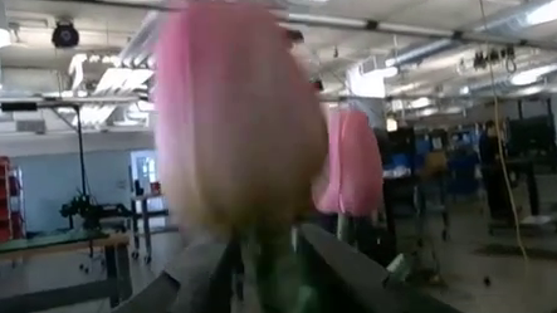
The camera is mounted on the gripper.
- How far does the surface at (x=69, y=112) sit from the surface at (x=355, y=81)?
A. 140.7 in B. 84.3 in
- A
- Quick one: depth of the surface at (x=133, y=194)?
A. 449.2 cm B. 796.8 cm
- A
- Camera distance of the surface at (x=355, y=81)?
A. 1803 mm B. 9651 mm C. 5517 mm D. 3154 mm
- C
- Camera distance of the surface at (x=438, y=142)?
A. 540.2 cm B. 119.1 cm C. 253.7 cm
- A
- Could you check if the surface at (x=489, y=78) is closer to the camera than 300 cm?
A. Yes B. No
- B
